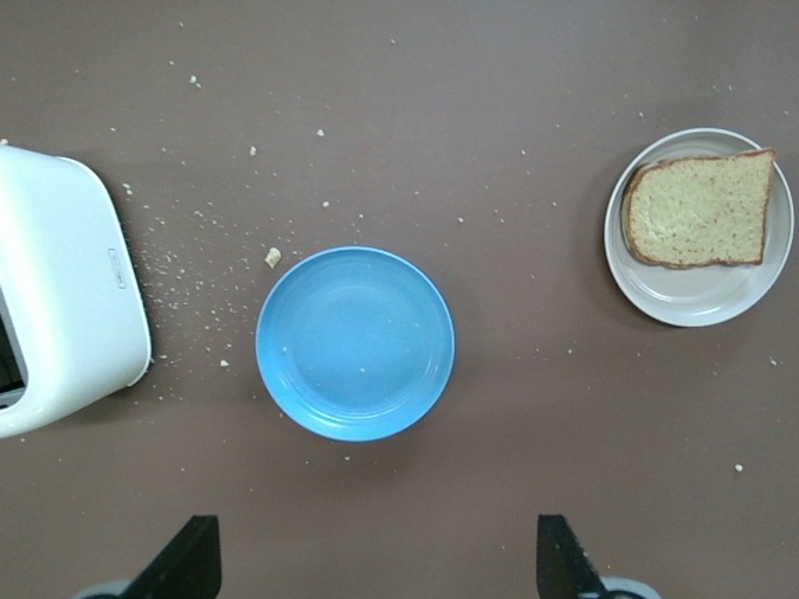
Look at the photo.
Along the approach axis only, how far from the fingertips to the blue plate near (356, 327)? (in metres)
Roughly 0.394 metres ahead of the tips.

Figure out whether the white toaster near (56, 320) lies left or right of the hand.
I'm going with left.

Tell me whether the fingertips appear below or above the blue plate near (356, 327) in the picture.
The fingertips appear below the blue plate near (356, 327) in the picture.

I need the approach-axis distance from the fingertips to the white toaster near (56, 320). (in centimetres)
24.6 centimetres ahead.

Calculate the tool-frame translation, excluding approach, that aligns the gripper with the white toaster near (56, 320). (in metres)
Shift 0.263 metres to the left and 0.043 metres up.

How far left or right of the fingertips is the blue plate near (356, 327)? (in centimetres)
Approximately 5.0 centimetres to the left.

